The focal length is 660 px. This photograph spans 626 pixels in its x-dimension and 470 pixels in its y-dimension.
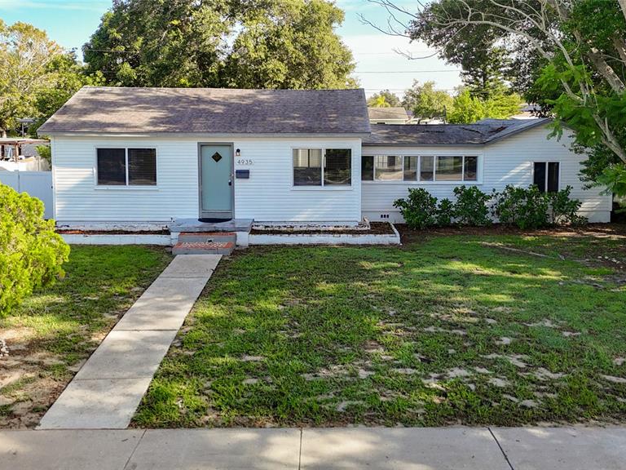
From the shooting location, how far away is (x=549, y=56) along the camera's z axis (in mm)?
13880

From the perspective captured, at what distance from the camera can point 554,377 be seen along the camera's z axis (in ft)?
21.4

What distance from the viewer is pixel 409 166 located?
60.7 ft

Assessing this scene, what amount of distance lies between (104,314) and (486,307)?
5317 millimetres

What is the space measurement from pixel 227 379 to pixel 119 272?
19.9 ft

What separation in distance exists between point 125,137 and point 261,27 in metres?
12.4

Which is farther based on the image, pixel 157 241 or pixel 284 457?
pixel 157 241

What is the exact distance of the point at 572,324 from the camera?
840cm

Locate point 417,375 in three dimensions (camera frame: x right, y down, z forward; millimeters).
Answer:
(1053, 1413, 6580)

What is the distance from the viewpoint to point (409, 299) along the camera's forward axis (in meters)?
9.67

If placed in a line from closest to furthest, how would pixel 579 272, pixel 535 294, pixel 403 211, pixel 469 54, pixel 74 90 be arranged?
1. pixel 535 294
2. pixel 579 272
3. pixel 403 211
4. pixel 469 54
5. pixel 74 90

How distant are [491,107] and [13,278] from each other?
3047cm

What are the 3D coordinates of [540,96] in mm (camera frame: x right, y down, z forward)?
(6777, -4109, 19433)

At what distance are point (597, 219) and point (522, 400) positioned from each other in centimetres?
1471

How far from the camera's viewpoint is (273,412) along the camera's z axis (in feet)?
18.7

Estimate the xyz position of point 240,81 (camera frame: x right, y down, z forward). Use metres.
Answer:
(-3.02, -6.36, 27.17)

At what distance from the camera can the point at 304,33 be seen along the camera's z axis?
27615mm

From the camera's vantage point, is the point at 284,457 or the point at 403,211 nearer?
the point at 284,457

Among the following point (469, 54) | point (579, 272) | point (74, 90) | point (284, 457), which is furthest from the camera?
point (74, 90)

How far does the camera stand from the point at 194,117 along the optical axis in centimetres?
1725

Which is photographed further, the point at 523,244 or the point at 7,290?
the point at 523,244

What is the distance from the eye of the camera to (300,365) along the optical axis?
684 centimetres

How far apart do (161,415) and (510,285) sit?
6817 mm
